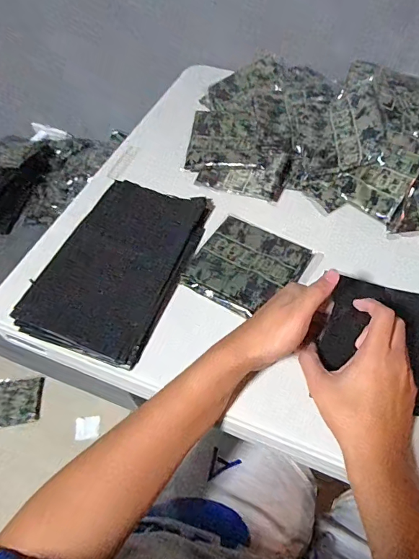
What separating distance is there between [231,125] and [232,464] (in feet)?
1.618

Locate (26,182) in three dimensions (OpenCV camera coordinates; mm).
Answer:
(-450, -244, 1057)

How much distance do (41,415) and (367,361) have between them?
1.088 metres

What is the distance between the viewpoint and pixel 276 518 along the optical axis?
0.517 meters

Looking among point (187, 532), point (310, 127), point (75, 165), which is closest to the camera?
point (187, 532)

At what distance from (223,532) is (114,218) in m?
0.420

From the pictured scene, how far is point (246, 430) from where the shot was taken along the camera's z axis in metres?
0.434

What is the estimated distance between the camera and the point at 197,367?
15.71 inches

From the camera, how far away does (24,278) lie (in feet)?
1.762

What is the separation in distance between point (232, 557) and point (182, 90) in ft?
2.334

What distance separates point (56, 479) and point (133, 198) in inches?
14.15

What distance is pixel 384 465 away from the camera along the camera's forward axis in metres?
0.352

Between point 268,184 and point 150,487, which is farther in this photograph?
point 268,184

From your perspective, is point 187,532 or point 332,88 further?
point 332,88

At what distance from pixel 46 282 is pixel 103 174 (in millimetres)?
195

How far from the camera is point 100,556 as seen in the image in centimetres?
35.7

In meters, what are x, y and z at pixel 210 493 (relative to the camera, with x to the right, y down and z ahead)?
(0.004, 0.271, 0.526)

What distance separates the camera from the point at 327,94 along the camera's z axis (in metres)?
0.605

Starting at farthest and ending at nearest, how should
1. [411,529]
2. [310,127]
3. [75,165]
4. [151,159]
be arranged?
[75,165] > [151,159] > [310,127] > [411,529]

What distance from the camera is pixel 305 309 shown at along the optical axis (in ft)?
1.264

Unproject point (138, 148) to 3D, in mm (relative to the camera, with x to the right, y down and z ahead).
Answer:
(-110, -207, 649)

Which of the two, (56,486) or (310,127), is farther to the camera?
(310,127)

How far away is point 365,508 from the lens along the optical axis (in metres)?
0.348
